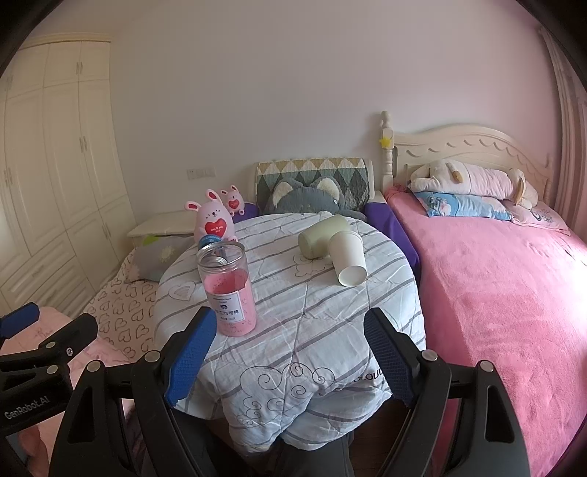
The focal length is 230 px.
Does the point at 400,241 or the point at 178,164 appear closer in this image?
the point at 400,241

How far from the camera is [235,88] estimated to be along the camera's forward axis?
1204 mm

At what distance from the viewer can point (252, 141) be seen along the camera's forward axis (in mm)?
1381

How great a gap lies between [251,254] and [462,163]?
1365 mm

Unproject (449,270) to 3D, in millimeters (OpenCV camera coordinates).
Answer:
(534, 61, 615)

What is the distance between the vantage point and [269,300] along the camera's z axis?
0.393m

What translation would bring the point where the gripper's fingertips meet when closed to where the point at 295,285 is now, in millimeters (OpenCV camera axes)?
(11, 26, 290)

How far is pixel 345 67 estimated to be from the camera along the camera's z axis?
3.329ft

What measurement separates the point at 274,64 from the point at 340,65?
16.26 inches

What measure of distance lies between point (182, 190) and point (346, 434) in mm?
1871

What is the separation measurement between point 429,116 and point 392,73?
0.362m

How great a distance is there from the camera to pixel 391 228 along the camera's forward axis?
87.9 centimetres

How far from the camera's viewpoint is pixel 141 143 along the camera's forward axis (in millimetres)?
1490

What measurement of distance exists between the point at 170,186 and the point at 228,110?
812mm

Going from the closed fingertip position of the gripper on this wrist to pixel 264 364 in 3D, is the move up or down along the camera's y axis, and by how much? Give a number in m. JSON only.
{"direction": "down", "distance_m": 0.115}

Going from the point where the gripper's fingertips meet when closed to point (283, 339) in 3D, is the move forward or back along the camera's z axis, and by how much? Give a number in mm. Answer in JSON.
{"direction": "forward", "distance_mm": 183}

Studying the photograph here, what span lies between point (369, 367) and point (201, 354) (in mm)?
258

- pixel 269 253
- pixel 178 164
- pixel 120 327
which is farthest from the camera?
pixel 178 164

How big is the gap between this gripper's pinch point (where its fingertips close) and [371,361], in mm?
215

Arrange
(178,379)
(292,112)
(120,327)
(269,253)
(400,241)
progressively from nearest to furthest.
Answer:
(178,379) < (269,253) < (400,241) < (120,327) < (292,112)

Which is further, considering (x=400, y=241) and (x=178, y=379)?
(x=400, y=241)

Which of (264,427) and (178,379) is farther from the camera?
(264,427)

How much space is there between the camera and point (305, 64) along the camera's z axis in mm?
1052

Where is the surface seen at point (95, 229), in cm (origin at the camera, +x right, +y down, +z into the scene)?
(-169.0, -19.6, 143.9)

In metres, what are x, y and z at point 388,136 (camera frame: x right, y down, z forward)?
(0.594, -0.691, 1.135)

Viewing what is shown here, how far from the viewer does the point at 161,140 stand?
57.64 inches

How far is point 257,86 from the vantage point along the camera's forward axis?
1177mm
